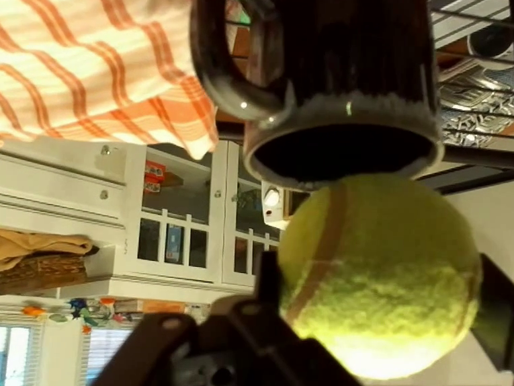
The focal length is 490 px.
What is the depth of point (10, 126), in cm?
30.1
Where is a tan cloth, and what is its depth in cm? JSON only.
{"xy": [1, 246], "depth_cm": 182.3}
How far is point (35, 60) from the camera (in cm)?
23.9
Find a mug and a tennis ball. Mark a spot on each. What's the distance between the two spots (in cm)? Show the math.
Mug: pixel (332, 100), depth ≈ 15.5 cm
Tennis ball: pixel (377, 253), depth ≈ 13.2 cm
Offset in the image plane ≈ 4.8 cm
Depth offset = 15.5 − 13.2 = 2.3 cm
Straight-line distance = √(offset in the image plane² + depth offset²) = √(4.8² + 2.3²) = 5.3 cm
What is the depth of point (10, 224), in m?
1.758
